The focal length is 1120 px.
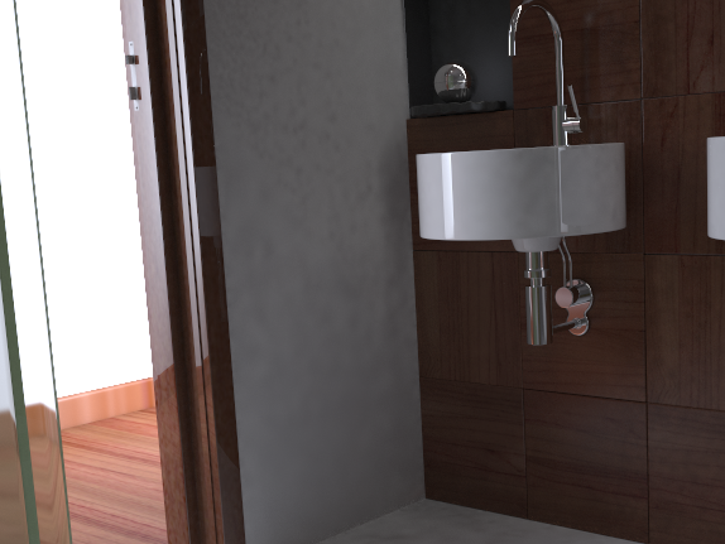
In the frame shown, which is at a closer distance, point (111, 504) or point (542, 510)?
point (542, 510)

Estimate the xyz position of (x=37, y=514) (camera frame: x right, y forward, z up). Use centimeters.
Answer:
(-34, 116, -25)

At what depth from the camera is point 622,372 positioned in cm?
240

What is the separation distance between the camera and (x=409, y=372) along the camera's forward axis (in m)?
2.77

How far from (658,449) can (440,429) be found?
597mm

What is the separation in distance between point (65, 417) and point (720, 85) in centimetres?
253

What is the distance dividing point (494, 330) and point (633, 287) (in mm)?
384

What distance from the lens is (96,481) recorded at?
315 cm

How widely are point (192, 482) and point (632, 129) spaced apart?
118cm

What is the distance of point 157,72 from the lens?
2279 millimetres

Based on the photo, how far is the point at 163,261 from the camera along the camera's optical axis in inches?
90.8

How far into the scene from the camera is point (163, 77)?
2281mm

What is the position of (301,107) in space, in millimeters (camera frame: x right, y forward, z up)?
(-133, 2473, 357)

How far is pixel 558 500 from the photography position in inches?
100

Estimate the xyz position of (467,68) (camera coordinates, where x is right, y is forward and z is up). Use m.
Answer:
(0.24, 2.57, 0.46)

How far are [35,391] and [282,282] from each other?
1296 millimetres

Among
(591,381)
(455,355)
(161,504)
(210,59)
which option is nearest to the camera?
(210,59)

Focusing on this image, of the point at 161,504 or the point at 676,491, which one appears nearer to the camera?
the point at 676,491

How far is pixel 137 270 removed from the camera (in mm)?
4083

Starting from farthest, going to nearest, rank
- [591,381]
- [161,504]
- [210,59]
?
1. [161,504]
2. [591,381]
3. [210,59]

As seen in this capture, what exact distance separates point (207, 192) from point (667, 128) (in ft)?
3.07

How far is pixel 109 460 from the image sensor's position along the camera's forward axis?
3.39 metres
